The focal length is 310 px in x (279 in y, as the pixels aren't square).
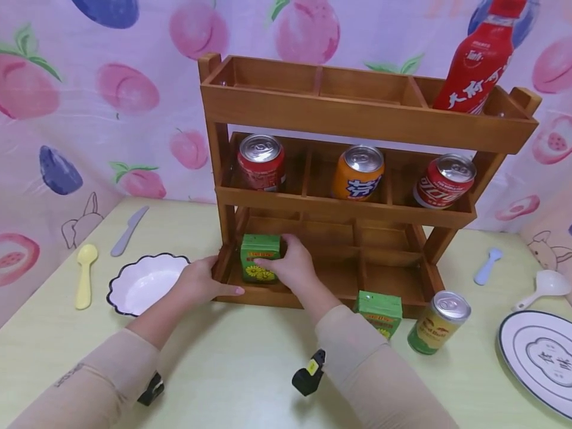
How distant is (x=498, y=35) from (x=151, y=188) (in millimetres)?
730

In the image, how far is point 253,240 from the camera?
0.539 m

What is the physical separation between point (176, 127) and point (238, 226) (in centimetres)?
25.9

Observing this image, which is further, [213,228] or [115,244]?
[213,228]

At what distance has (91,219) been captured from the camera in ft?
2.264

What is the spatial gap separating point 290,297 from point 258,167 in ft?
0.806

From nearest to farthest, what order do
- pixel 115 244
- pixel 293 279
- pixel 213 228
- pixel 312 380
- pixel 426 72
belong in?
pixel 312 380 < pixel 293 279 < pixel 426 72 < pixel 115 244 < pixel 213 228

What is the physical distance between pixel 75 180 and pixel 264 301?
0.441 m

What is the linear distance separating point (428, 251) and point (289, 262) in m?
0.304

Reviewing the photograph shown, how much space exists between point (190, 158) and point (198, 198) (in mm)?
138

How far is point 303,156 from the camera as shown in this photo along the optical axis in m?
0.504

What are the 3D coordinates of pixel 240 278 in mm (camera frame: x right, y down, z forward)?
(-88, 138, 607)

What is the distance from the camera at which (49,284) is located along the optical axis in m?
0.586

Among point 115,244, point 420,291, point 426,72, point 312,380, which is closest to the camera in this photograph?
point 312,380

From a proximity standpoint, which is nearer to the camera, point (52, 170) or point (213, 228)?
point (52, 170)

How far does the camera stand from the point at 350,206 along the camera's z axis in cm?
45.2

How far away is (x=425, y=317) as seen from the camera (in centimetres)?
44.6

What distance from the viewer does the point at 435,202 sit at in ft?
1.410

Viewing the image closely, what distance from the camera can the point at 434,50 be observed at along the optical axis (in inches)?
19.56

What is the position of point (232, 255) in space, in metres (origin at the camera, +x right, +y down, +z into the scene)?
(-0.103, 0.089, 0.609)

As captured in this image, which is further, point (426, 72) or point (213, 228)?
point (213, 228)

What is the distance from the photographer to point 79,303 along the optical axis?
54.9 centimetres

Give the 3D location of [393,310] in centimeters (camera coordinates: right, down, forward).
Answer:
(15.8, 15.6, 43.9)
